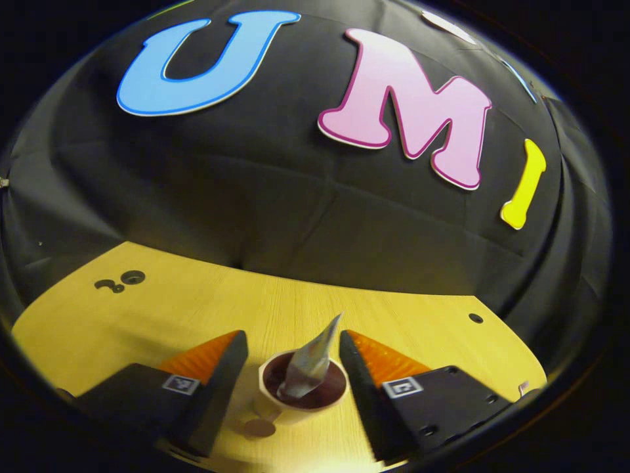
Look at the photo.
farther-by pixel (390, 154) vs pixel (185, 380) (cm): 23.6
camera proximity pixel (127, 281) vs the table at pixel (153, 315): table at pixel (153, 315)
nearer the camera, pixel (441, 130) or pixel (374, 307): pixel (441, 130)
